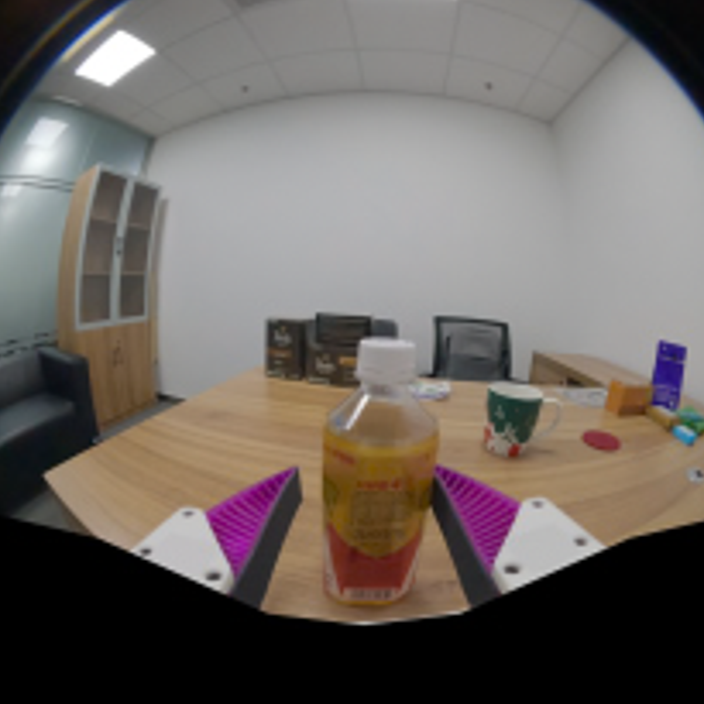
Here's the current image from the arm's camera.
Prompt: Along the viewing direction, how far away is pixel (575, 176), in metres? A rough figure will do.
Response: Around 1.32m.

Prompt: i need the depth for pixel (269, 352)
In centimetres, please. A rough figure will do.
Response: That's 72cm.

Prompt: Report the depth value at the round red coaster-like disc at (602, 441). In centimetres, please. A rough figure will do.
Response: Maybe 38cm.

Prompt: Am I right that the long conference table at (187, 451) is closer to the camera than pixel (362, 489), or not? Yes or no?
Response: No.

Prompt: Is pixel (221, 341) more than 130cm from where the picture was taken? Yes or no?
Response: Yes.

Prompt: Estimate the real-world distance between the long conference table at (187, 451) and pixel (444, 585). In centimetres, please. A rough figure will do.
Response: Somewhere around 35cm.

